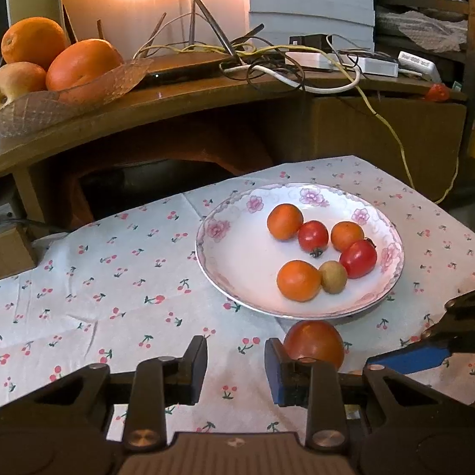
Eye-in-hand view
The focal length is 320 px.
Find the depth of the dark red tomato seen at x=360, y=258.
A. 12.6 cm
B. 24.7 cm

B.

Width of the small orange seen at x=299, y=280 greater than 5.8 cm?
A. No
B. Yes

A.

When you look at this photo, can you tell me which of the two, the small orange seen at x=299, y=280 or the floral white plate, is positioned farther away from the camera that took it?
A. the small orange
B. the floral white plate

B.

